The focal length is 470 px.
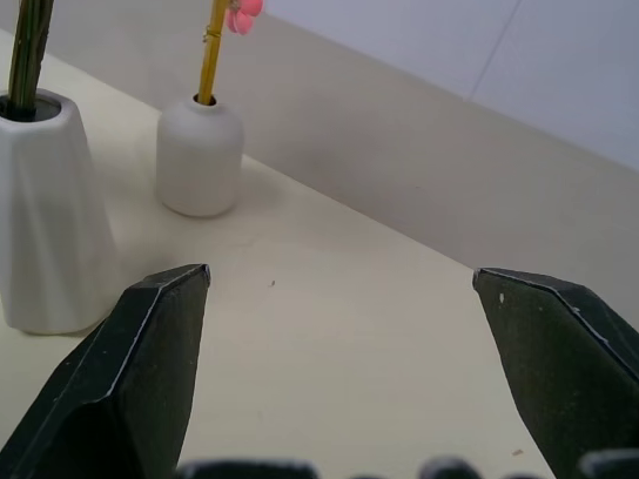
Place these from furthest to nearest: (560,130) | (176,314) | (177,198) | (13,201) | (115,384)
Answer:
(560,130)
(177,198)
(13,201)
(176,314)
(115,384)

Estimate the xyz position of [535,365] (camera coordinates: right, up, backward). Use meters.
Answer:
(0.037, -0.022, -0.081)

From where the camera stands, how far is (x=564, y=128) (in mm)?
692

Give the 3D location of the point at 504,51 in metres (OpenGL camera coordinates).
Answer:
(0.268, 0.274, -0.672)

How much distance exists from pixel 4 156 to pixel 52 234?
0.157ft

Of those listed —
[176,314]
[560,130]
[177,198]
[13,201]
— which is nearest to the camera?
[176,314]

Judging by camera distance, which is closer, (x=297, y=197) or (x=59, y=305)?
(x=59, y=305)

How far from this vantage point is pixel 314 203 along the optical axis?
46.0cm

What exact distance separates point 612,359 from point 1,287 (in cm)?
30.1

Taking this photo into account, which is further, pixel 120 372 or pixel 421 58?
pixel 421 58

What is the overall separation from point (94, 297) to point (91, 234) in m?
0.047

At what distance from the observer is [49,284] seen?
264 millimetres

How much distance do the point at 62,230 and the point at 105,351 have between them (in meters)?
0.218

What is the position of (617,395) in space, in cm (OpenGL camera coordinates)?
(4.0, -2.1, -6.3)

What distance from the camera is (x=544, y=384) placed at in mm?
78

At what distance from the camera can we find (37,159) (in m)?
0.221

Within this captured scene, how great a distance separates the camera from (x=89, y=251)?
269 millimetres

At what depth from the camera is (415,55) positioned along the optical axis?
72.5cm

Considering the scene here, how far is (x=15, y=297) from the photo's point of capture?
265mm

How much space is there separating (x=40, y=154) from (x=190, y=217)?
7.14 inches

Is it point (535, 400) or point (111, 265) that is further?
point (111, 265)

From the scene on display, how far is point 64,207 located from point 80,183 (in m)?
0.015

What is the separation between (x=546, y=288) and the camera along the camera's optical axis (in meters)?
0.078
